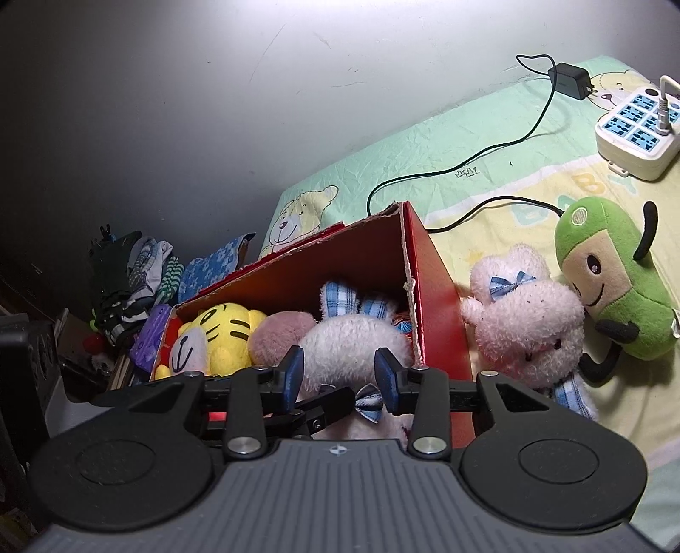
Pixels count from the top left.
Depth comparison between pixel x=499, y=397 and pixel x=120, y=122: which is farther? pixel x=120, y=122
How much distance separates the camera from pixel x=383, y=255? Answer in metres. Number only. 0.246
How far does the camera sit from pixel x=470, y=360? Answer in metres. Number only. 0.251
